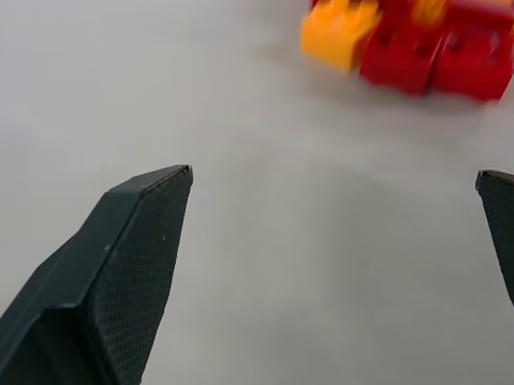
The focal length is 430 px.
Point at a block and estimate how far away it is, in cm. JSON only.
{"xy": [335, 30], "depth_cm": 18.9}
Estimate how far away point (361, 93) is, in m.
0.191
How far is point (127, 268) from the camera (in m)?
0.066
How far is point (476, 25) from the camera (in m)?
0.181
